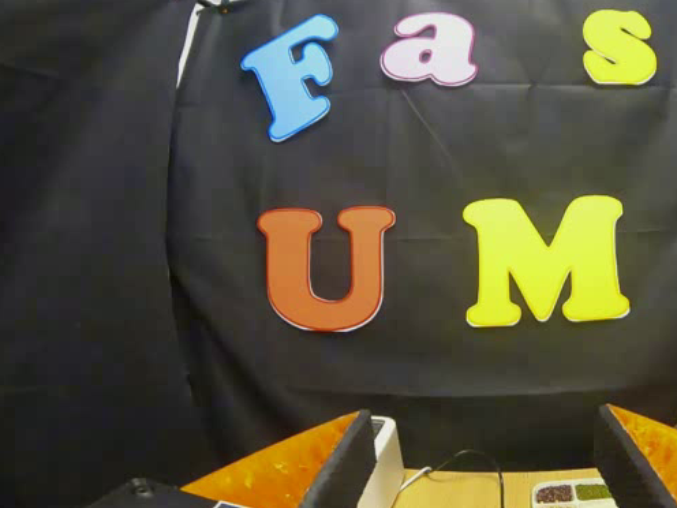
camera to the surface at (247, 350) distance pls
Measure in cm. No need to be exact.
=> Approximately 101 centimetres.
